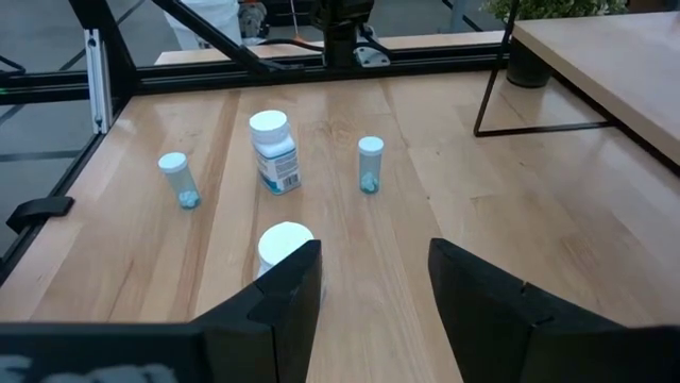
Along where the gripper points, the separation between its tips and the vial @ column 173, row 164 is 23.6 cm.
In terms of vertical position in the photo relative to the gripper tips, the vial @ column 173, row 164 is further up.
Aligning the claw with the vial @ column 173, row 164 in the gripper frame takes 18.0 cm left and 3.8 cm down.
